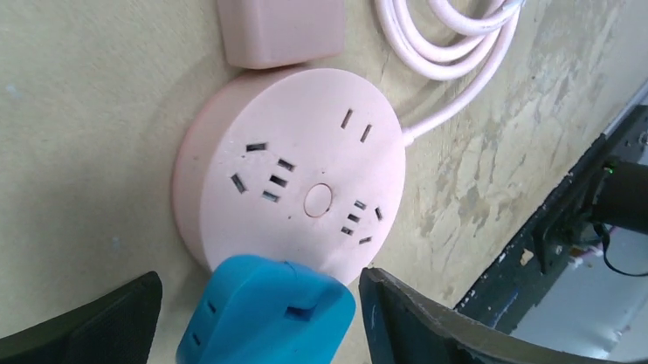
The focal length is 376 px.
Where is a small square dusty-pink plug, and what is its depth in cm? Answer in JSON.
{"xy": [281, 31], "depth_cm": 12.3}
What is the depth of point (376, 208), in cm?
17.0
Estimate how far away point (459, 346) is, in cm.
7.7
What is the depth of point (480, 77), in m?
0.21
